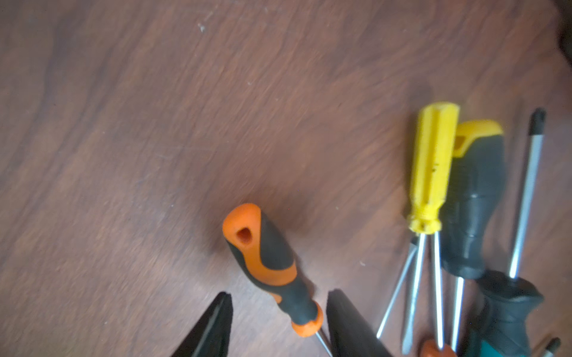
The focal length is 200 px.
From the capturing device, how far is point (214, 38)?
0.100m

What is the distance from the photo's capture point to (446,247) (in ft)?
0.415

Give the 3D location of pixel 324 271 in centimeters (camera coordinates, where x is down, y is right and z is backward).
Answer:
(5.4, 2.8, -13.0)

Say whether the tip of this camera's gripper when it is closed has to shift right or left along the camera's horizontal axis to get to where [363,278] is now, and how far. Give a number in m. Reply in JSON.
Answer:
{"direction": "right", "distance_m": 0.055}

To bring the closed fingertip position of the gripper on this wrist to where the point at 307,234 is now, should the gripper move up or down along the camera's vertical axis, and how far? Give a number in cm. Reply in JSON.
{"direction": "up", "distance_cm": 2.1}

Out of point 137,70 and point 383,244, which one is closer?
point 137,70

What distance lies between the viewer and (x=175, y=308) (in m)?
0.120

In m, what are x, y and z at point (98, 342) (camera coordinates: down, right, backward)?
(0.088, -0.108, -0.117)

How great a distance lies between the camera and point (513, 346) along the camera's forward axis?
130mm

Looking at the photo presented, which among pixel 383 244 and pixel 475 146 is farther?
pixel 383 244

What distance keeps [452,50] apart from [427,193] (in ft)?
0.266

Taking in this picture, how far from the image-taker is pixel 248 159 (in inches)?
4.39

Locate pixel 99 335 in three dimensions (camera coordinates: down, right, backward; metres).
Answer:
(0.084, -0.106, -0.116)

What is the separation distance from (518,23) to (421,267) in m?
0.152

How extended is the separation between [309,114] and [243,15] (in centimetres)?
5.7

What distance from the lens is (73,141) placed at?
0.099 metres

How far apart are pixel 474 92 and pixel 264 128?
13.2 centimetres

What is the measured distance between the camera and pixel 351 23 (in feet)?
0.353

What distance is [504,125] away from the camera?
0.430ft

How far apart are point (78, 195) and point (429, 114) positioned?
0.187 m

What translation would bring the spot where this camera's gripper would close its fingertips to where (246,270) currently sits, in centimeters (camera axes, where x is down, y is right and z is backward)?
(-1.0, -1.8, -0.3)

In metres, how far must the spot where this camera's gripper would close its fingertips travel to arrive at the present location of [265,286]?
0.010

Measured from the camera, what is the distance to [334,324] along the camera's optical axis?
8.7cm

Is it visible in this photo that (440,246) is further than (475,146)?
Yes

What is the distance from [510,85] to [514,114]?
0.018m
